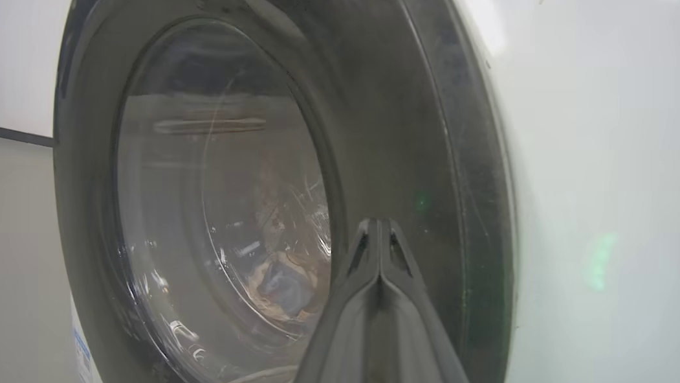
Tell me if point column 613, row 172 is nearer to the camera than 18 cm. Yes.
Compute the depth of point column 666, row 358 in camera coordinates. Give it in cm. Somewhere near 8.5 cm.
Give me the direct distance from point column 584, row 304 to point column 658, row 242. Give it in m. Around 0.030 m, point to point.
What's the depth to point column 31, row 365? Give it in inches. It's roughly 21.5 in from the lens.
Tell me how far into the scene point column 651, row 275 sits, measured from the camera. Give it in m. Close to 0.086 m.
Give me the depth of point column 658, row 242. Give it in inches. Roughly 3.3 in from the viewpoint.
